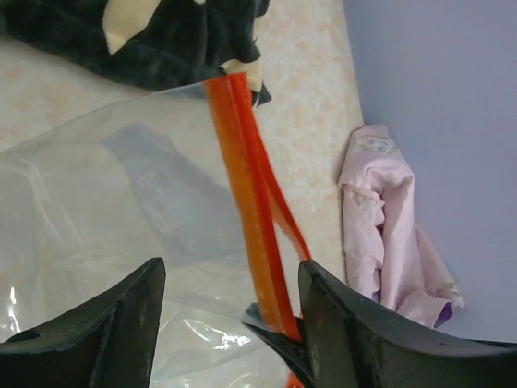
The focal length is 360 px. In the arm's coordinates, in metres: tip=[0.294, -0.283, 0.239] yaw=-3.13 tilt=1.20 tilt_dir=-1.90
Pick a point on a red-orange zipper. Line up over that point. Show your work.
Red-orange zipper: pixel (248, 203)
Going straight down, the gripper lands at: (232, 268)
Offset right in the image ≈ -0.012 m (as if seen from straight overhead; perspective puts the point's pixel right of the landing spot)
Offset up in the image ≈ 0.021 m
Image right, in the arm's axes = (cos(yaw), sin(yaw)) = (cos(-3.13), sin(-3.13)) = (-1.000, -0.012)
Image up, in the arm's axes = (-sin(yaw), cos(yaw)) = (0.012, -1.000)
Move = offset right * image right + offset up * image up = -0.012 * (-1.000, -0.012) + 0.021 * (0.012, -1.000) = (0.012, -0.021) m
New position = tip + move = (0.294, -0.283) + (0.012, -0.021) = (0.306, -0.304) m
Distance to move = sqrt(0.012^2 + (-0.021)^2) = 0.024 m
Lined up to begin with (within 0.02 m)? 0.024 >= 0.02, so no
